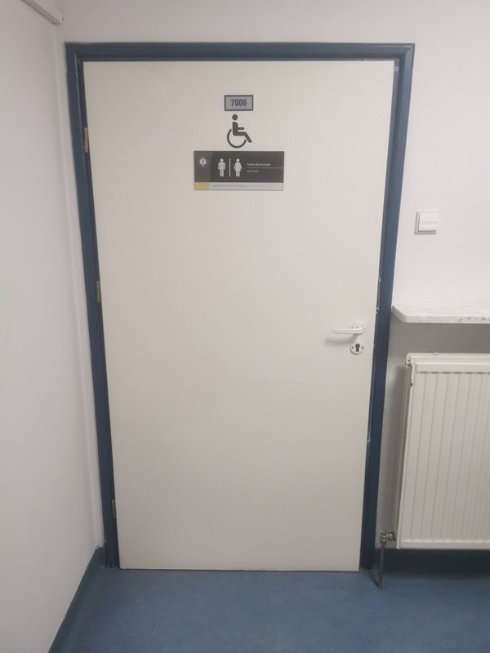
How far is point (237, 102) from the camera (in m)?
1.744
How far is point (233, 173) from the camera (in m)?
1.800
